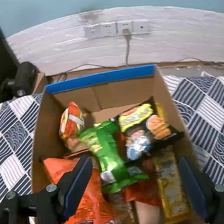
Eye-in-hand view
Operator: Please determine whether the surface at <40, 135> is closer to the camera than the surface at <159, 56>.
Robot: Yes
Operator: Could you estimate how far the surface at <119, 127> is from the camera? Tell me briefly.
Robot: 24.6 cm from the camera.
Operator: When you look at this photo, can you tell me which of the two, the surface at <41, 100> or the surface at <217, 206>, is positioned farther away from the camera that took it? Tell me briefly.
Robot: The surface at <41, 100> is more distant.
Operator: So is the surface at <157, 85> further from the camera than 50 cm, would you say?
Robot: No
